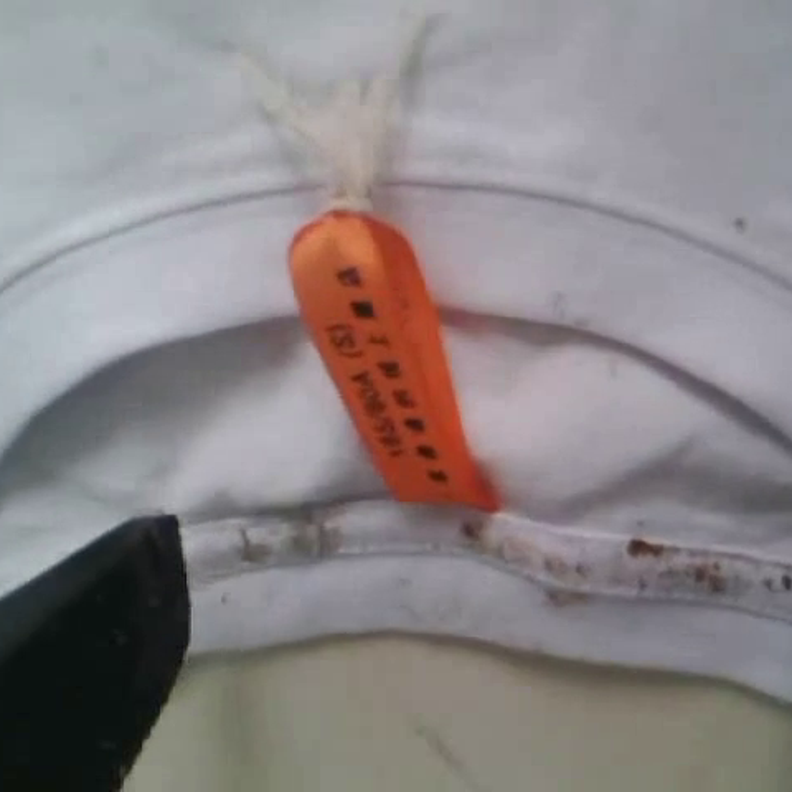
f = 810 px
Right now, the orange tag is 4.3 centimetres from the gripper tips.
